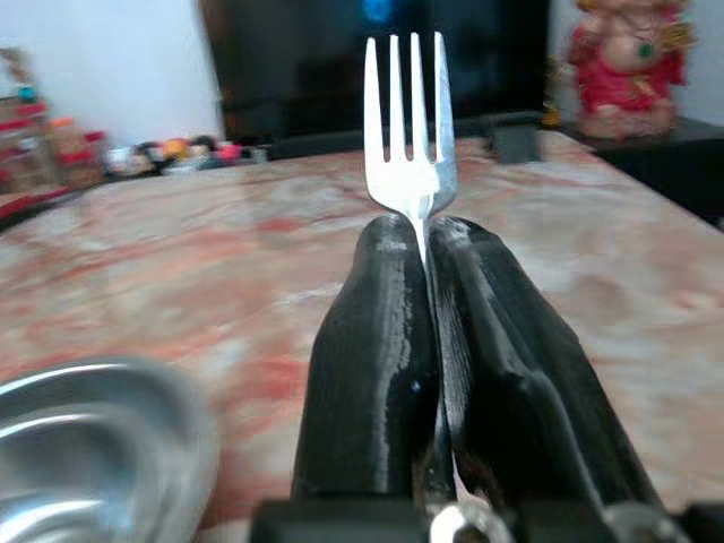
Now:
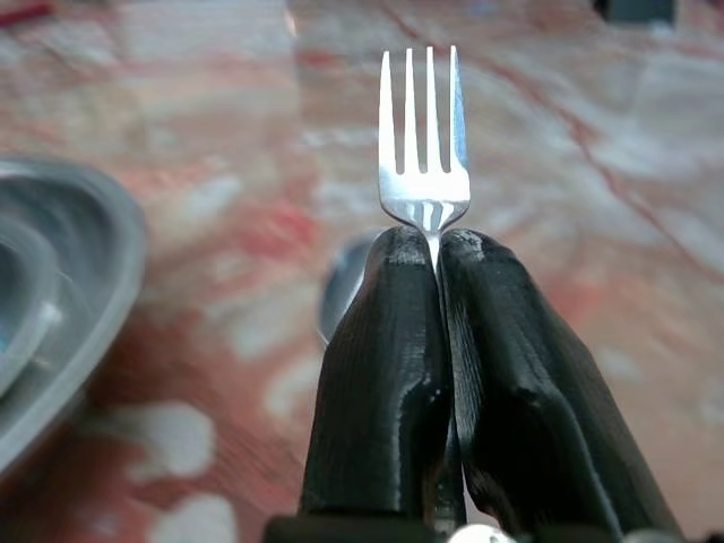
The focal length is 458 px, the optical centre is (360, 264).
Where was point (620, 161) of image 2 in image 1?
hidden
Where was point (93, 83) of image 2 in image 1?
[96, 270]
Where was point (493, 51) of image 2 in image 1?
hidden
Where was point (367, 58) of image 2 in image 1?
[318, 219]
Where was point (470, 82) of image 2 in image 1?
hidden
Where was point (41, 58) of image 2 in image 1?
[42, 253]
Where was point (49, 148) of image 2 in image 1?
[77, 336]
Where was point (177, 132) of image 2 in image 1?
[181, 306]
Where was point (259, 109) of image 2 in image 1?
[243, 276]
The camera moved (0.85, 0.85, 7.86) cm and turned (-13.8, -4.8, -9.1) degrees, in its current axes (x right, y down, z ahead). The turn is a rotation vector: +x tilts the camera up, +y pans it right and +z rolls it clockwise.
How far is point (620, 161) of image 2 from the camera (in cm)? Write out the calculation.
Match in image 1: hidden, so can't triangulate
Depth by eye ≈ 24.6 cm
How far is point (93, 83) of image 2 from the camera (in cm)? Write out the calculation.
Match in image 1: (96, 270)
Lens distortion: small
Without the rotation = (96, 270) rotated by (13.8, 4.8, 9.1) degrees = (147, 121)
Shift in x = 147 − 93 = 54 px
Pixels from centre = 147 − 360 = -213 px
Depth = (focal length × move right − pixels from centre × move ahead) / shift = (458 × 0.85 − (-213) × 7.86) / 54 = (389.3 − (-1674.18)) / 54 = 2063.48 / 54 = 38.2 cm
